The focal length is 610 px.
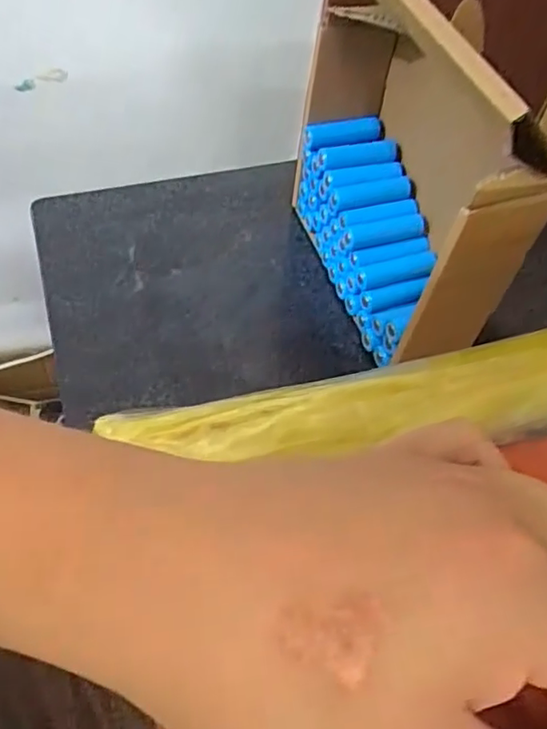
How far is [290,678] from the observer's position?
0.381 ft

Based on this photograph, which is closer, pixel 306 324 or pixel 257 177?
pixel 306 324

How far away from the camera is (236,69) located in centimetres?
67.2

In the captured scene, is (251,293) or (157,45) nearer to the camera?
(251,293)

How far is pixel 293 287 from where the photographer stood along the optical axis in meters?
0.402

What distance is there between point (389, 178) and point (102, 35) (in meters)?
0.372

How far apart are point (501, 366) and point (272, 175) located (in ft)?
0.936

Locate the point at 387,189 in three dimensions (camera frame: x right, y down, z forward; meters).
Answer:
(0.071, -0.109, 0.380)

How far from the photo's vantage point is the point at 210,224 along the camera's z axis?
42.6 cm

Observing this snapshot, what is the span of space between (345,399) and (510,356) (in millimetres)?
66

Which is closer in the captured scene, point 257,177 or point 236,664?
point 236,664

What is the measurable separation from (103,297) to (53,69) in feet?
1.098

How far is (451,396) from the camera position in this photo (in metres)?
0.220

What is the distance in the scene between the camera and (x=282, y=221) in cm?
43.5

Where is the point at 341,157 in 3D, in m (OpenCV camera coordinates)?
(0.042, -0.129, 0.377)

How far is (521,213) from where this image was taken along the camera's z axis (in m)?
0.270

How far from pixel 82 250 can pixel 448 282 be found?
24.3 centimetres

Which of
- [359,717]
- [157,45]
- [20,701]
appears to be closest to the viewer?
[359,717]

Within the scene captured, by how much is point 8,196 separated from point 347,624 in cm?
67.4

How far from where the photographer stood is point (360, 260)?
371mm

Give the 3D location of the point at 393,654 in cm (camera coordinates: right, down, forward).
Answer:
(2.2, 5.4, 11.6)

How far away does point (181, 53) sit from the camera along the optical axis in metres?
0.655

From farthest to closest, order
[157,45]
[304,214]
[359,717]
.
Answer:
[157,45]
[304,214]
[359,717]
